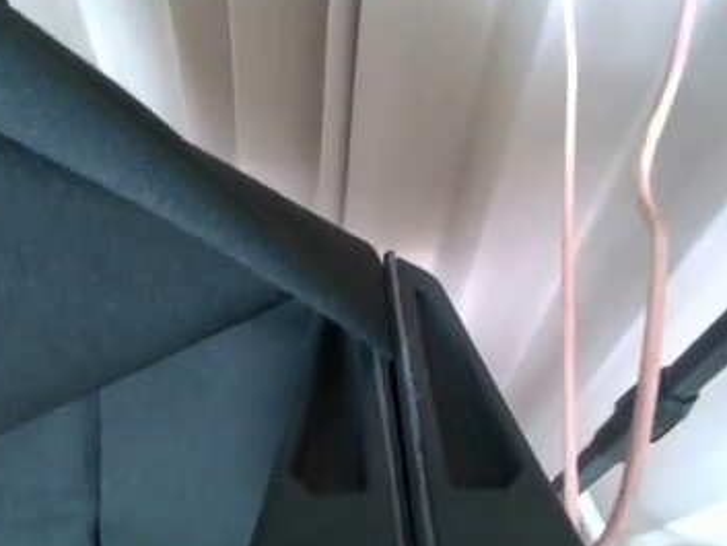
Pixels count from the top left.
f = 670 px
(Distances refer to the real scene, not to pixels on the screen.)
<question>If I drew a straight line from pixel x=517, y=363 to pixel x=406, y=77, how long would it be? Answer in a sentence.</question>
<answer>The segment joining pixel x=517, y=363 and pixel x=406, y=77 has a length of 19.0 in.</answer>
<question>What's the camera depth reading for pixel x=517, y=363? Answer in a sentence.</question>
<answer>The camera is separated from pixel x=517, y=363 by 41.2 in.</answer>
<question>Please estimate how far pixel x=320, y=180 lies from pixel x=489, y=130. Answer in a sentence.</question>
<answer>Taking depth into account, pixel x=320, y=180 and pixel x=489, y=130 are 12.7 in apart.</answer>
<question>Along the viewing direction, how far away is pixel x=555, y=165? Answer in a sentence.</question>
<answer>The picture puts pixel x=555, y=165 at a depth of 29.8 in.</answer>
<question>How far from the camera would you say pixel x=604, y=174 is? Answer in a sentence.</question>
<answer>By my estimate, pixel x=604, y=174 is 28.3 in from the camera.</answer>
